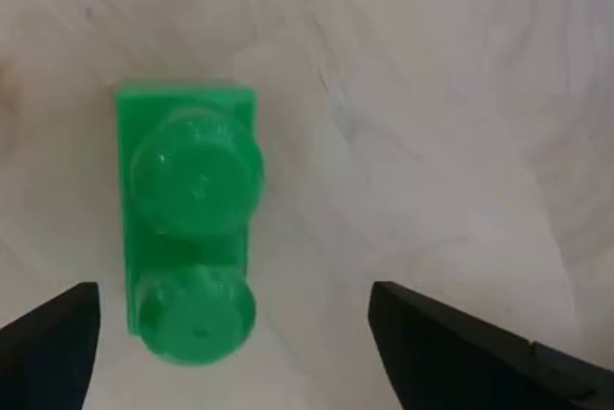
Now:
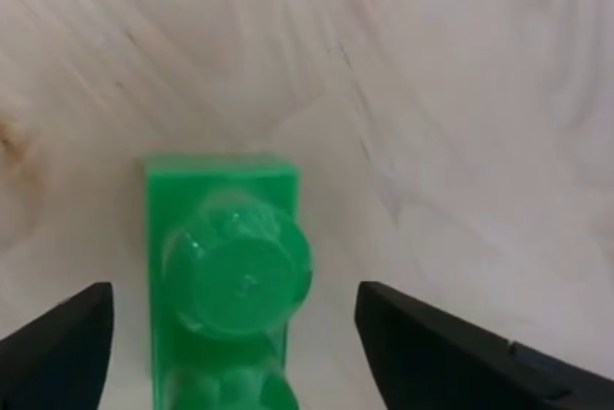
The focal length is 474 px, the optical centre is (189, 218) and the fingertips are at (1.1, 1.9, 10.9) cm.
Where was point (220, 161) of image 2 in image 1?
[183, 84]
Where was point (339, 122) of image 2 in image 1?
[296, 50]
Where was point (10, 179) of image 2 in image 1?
out of view
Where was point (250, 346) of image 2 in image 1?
[211, 246]
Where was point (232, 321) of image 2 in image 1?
[194, 221]
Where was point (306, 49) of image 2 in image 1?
out of view
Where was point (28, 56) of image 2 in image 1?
out of view
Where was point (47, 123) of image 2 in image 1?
[22, 52]
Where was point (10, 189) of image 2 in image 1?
out of view
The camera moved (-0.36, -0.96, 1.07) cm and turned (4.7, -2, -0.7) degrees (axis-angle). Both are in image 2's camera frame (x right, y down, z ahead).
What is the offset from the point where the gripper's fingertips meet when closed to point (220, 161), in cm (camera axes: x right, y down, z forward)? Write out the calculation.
In image 1: (183, 84)
Lens distortion: small
With the camera's turn undone = (183, 84) rotated by (-4.7, 2, 0.7) degrees = (201, 125)
Shift in y = 125 - 161 = -36 px
Pixels from centre = 125 - 218 = -93 px
Depth = (focal length · move down - pixels from centre · move ahead) / shift = (474 · (-0.96) - (-93) · 1.07) / (-36) = (-455.04 - (-99.51)) / (-36) = -355.53 / (-36) = 9.9 cm
Right of the camera = (x - centre x) · depth / focal length = (220 - 189) · 9.9 / 474 = 0.6 cm
Down from the camera = (y - centre y) · depth / focal length = (161 - 218) · 9.9 / 474 = -1.2 cm
From the fingertips = (right, down, depth) - fingertips = (0.6, -1.2, 9.9) - (1.1, 1.9, 10.9) = (-0.5, -3.1, -1.0) cm
Would closing now pinch that exact spot? no
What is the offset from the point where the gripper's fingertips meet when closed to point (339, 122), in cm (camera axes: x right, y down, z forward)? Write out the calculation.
In image 1: (296, 50)
Lens distortion: small
With the camera's turn undone = (296, 50) rotated by (-4.7, 2, 0.7) degrees = (312, 93)
Shift in y = 93 - 122 = -29 px
Pixels from centre = 93 - 218 = -125 px
Depth = (focal length · move down - pixels from centre · move ahead) / shift = (474 · (-0.96) - (-125) · 1.07) / (-29) = (-455.04 - (-133.75)) / (-29) = -321.29 / (-29) = 11.1 cm
Right of the camera = (x - centre x) · depth / focal length = (339 - 189) · 11.1 / 474 = 3.5 cm
Down from the camera = (y - centre y) · depth / focal length = (122 - 218) · 11.1 / 474 = -2.2 cm
From the fingertips = (right, down, depth) - fingertips = (3.5, -2.2, 11.1) - (1.1, 1.9, 10.9) = (2.4, -4.1, 0.2) cm
Would closing now pinch that exact spot? no
